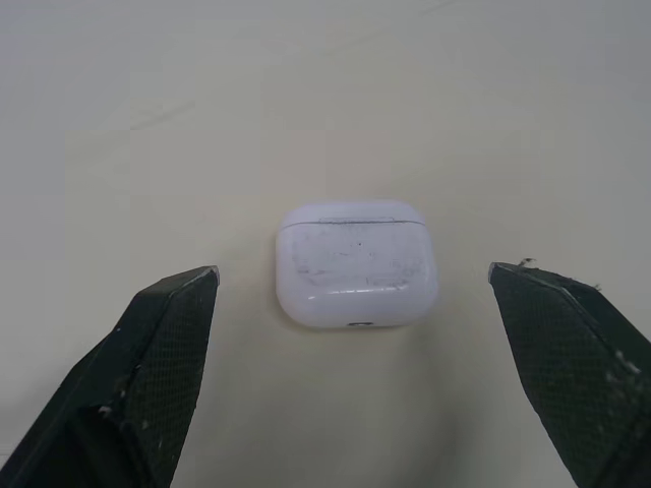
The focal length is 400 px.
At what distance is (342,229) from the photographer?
0.125 metres

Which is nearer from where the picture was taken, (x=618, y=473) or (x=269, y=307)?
(x=618, y=473)

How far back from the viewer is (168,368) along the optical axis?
0.069 meters

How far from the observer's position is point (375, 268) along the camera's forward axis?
0.119 metres

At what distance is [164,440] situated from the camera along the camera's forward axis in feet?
0.217

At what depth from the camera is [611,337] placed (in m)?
0.062

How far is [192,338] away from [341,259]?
0.172ft

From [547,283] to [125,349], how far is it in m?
0.076

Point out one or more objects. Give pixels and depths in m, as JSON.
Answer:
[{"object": "white rounded plastic earbud case", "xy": [357, 261], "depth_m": 0.120}]

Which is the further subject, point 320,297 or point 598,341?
point 320,297

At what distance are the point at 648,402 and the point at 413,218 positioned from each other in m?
0.082

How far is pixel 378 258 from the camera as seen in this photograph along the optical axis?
12.1 cm

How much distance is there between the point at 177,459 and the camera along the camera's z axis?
7.1 cm

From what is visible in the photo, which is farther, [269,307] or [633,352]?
[269,307]

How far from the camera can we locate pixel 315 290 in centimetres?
11.6

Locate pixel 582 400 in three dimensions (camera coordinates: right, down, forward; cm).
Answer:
(4.3, 2.6, 6.6)

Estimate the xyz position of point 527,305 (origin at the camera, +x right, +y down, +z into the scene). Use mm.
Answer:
(42, 13, 83)
